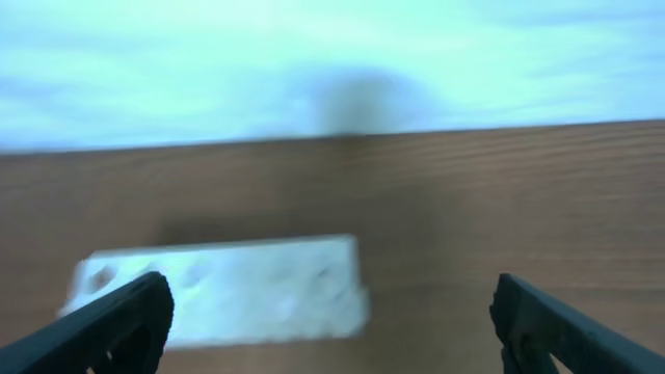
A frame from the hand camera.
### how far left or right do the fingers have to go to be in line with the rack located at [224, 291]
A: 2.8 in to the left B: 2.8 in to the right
A

